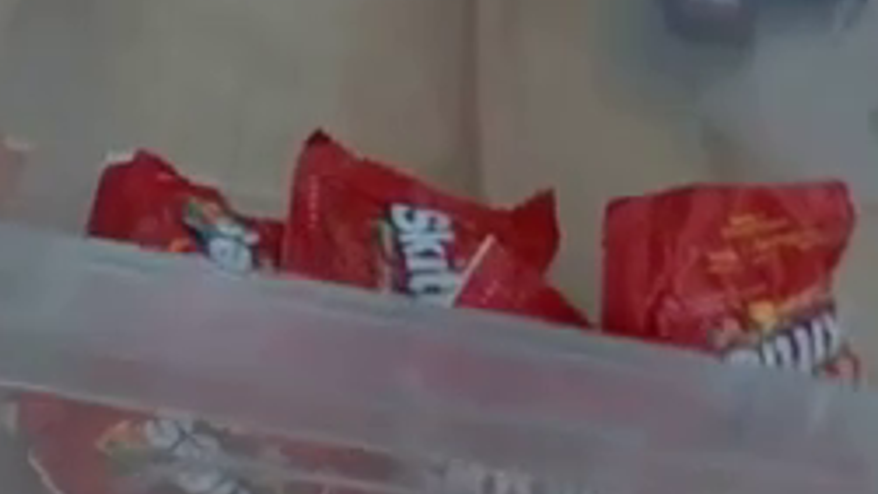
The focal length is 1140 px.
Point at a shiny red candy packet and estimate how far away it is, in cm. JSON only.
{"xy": [725, 250], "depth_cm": 27.4}
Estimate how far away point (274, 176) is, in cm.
30.8
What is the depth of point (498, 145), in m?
0.330
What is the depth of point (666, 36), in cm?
37.3
